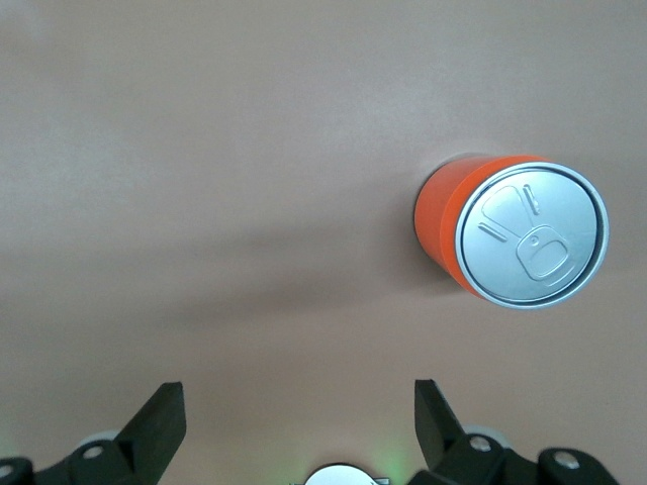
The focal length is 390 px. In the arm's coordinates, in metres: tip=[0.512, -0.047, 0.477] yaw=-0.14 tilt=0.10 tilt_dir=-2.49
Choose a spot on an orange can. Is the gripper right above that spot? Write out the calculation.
Orange can: at (516, 224)
Where the gripper would land: (337, 225)
Gap right in the image ~ 0.199 m
Gap up in the image ~ 0.029 m
Image right, in the arm's axes = (cos(yaw), sin(yaw)) = (cos(-0.14), sin(-0.14)) = (0.990, -0.140)
Image up, in the arm's axes = (-sin(yaw), cos(yaw)) = (0.140, 0.990)
Move = gap right * image right + gap up * image up = 0.199 * (0.990, -0.140) + 0.029 * (0.140, 0.990) = (0.201, 0.001) m
New position = tip + move = (0.512, -0.047) + (0.201, 0.001) = (0.713, -0.046) m
Distance to move = sqrt(0.201**2 + 0.001**2) = 0.201 m
Lined up (within 0.02 m)? 0.201 >= 0.02, so no
